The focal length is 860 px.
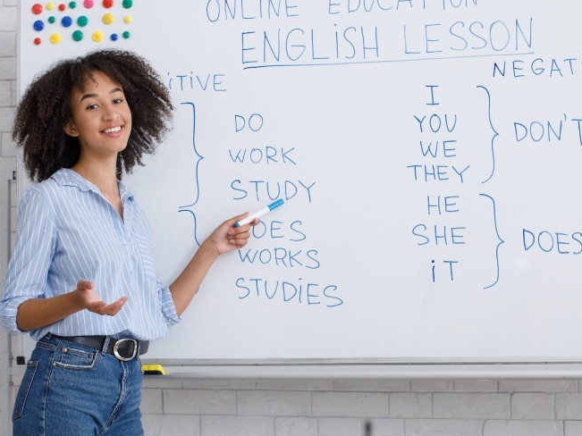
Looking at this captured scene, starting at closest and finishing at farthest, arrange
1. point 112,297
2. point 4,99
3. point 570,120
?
point 112,297
point 570,120
point 4,99

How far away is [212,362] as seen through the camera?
209 cm

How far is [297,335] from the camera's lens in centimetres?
206

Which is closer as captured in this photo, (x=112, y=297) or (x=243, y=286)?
(x=112, y=297)

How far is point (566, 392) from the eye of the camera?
2264 millimetres

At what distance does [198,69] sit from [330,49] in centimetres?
33

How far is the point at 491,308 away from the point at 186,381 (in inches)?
33.5

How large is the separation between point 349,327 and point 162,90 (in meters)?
0.72

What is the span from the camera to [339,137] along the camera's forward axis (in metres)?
2.10

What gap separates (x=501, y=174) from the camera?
205cm

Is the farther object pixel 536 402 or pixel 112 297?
pixel 536 402

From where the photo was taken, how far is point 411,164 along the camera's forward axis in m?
2.07

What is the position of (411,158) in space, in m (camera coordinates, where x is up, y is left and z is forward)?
(0.14, -0.29, 2.07)

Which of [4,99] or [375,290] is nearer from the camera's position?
[375,290]

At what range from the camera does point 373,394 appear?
230cm

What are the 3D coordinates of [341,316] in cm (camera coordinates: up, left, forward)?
(-24, -12, 206)

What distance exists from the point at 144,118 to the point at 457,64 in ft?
2.49

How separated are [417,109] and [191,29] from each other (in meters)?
0.59

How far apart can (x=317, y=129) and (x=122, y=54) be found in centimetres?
50

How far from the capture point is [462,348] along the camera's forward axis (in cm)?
202

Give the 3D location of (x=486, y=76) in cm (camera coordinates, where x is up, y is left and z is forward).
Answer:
(34, -47, 207)

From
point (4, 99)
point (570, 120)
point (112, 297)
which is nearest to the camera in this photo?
point (112, 297)

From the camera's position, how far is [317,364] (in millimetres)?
2059
